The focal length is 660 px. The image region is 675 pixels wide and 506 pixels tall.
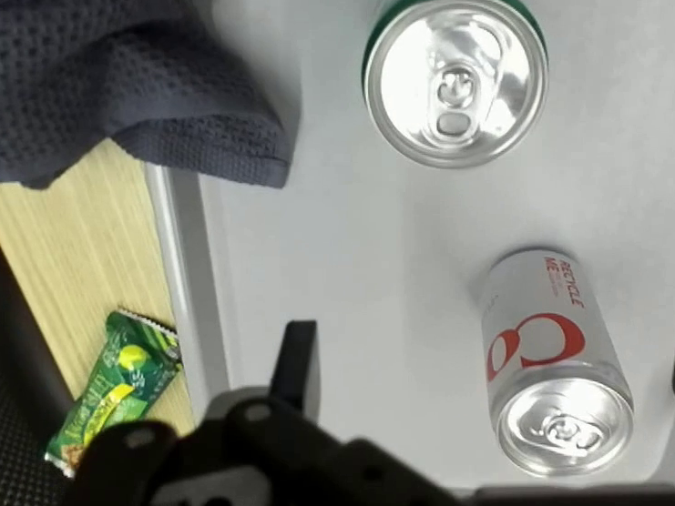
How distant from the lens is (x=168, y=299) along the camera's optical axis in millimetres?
382

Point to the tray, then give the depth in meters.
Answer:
(331, 258), 0.353 meters

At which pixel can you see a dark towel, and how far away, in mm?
(58, 76), 250 mm

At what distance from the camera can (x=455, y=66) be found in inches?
7.58

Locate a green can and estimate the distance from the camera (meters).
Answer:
(454, 80), 0.194 meters

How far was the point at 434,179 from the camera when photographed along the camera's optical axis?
1.062ft

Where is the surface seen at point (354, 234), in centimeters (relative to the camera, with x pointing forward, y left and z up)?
(34.4, -0.9, 1.0)

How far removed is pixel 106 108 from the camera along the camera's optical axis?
0.931 feet

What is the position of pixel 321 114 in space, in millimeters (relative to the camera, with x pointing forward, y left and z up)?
(315, 7, 65)

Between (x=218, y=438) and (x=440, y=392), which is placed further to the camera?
(x=440, y=392)

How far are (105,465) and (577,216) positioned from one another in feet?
0.907

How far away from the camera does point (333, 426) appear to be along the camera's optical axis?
414 mm

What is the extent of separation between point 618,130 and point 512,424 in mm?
144

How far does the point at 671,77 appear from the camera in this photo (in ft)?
0.940

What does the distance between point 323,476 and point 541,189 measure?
0.258 metres

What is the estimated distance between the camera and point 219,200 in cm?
34.3

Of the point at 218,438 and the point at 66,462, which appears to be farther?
the point at 66,462

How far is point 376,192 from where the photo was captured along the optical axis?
331 mm

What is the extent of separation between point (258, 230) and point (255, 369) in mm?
94

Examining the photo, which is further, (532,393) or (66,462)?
(66,462)
